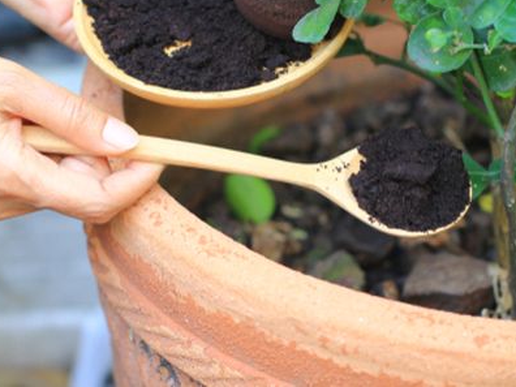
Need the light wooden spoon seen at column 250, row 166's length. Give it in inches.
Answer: 7.9
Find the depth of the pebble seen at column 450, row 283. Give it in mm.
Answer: 733
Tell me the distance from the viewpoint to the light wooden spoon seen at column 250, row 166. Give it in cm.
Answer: 64.4
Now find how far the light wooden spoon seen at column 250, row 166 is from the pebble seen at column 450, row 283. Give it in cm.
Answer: 14.4
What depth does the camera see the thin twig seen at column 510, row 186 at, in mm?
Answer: 633
